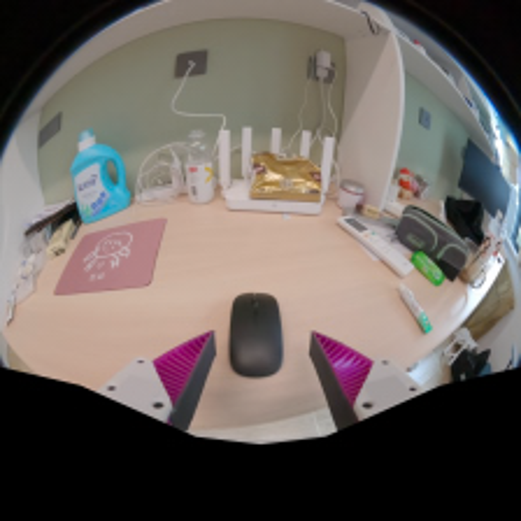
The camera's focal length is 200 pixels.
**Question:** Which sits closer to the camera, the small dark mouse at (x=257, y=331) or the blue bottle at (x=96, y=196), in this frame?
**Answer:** Weighing the small dark mouse at (x=257, y=331) against the blue bottle at (x=96, y=196) for camera distance, the nearer is the small dark mouse.

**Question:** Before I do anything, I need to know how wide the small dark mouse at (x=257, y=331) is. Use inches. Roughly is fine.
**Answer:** The width of the small dark mouse at (x=257, y=331) is 2 in.

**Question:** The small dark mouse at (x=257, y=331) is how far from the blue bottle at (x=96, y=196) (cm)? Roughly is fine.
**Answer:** The direct distance between the blue bottle at (x=96, y=196) and the small dark mouse at (x=257, y=331) works out to 54 cm.

